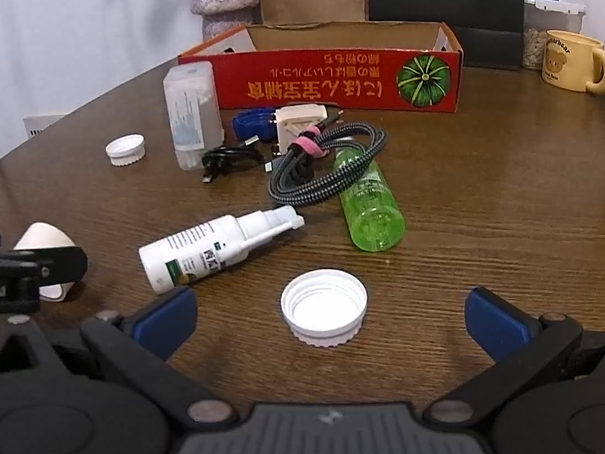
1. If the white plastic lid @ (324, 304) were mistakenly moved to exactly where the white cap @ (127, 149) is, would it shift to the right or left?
left
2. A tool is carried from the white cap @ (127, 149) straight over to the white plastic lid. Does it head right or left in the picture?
right
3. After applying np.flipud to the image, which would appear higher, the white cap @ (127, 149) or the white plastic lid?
the white plastic lid
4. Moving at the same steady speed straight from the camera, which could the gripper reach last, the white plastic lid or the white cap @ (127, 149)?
the white cap
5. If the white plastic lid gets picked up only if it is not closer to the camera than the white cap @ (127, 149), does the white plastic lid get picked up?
no
